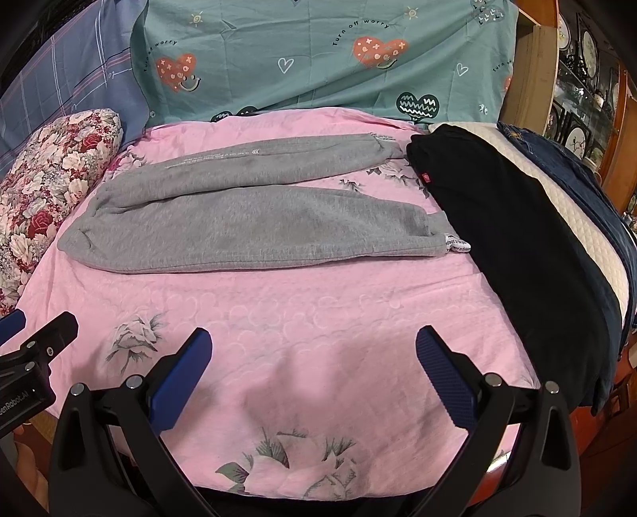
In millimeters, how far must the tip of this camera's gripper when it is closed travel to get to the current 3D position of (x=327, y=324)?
117

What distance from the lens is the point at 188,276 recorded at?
0.280 metres

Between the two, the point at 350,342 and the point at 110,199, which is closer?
the point at 350,342

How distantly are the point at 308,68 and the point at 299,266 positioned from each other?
576 mm

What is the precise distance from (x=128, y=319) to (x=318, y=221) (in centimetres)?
28.3

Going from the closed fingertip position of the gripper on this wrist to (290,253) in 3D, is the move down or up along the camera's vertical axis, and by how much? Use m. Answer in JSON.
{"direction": "up", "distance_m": 0.043}

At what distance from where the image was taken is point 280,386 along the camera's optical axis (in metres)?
0.189

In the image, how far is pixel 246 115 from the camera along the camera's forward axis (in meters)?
0.599

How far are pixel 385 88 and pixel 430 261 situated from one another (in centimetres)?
56.7

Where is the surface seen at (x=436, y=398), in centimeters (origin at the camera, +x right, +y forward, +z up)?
(10.7, 17.3, -12.3)

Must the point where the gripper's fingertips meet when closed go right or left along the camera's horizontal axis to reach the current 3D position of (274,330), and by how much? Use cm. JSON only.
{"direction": "left", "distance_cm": 4.3}

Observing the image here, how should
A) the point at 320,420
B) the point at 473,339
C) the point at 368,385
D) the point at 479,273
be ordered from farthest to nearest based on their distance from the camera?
the point at 479,273 → the point at 473,339 → the point at 368,385 → the point at 320,420

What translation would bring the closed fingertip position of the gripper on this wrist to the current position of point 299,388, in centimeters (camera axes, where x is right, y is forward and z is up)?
(-1.5, 5.9, -7.3)

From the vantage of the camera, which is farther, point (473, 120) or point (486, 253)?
point (473, 120)

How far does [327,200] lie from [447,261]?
20.7cm

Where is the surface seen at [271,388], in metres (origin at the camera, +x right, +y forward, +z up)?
(-0.038, 0.187, -0.110)

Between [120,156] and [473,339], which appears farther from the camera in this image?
[120,156]

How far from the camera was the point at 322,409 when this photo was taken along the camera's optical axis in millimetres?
172

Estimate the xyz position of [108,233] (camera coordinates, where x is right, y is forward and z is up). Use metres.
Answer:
(-0.362, 0.313, 0.045)

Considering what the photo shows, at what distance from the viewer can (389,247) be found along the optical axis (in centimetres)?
29.0

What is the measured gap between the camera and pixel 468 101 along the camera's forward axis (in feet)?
1.864

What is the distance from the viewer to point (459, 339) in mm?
223

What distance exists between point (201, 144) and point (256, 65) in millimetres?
276

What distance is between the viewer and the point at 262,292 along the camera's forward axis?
270 mm

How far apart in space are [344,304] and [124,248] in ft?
1.093

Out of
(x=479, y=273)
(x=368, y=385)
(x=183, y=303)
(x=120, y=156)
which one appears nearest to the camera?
(x=368, y=385)

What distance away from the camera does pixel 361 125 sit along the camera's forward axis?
58.9 centimetres
